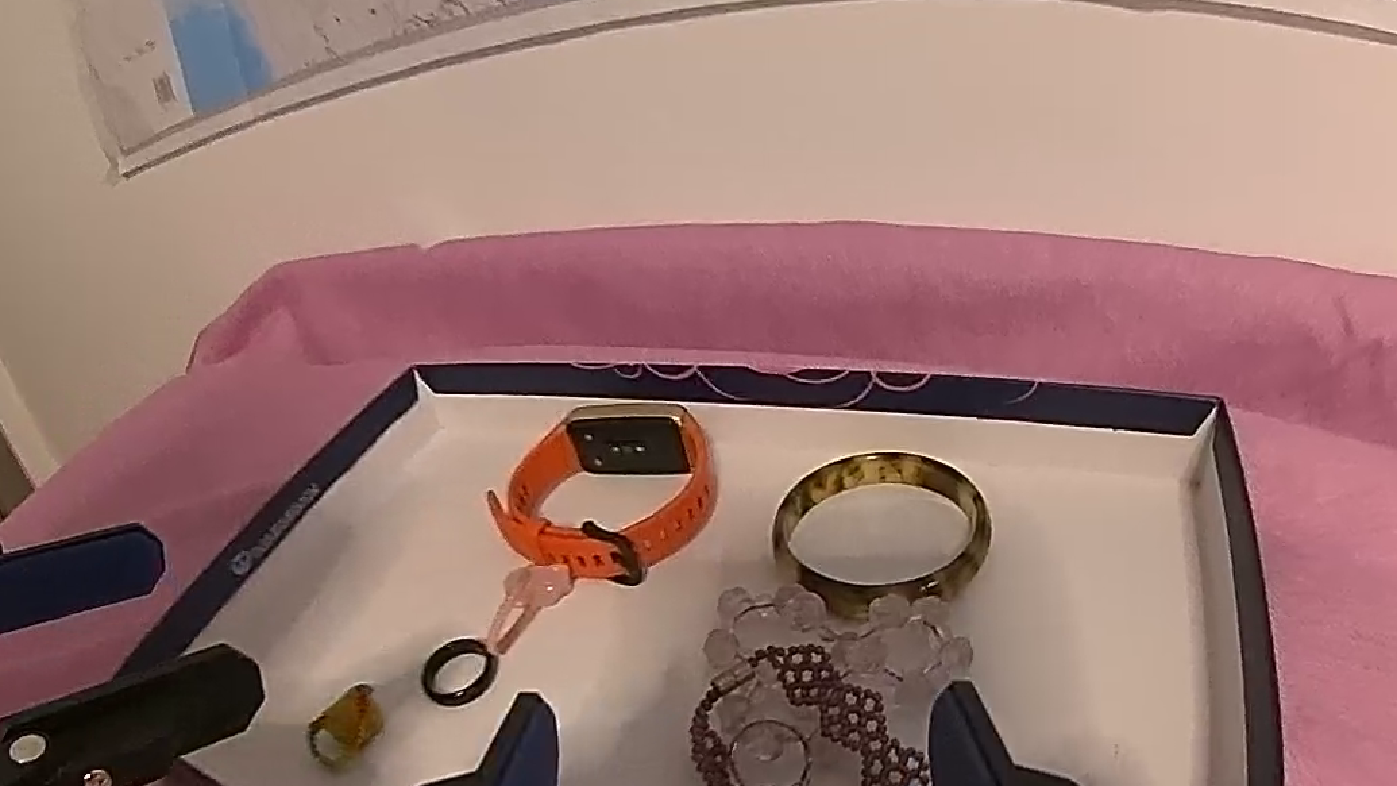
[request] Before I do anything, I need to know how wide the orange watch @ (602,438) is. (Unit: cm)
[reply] 6.8
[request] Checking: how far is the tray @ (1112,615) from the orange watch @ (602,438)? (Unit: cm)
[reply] 16.9
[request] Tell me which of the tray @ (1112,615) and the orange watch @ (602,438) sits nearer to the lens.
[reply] tray
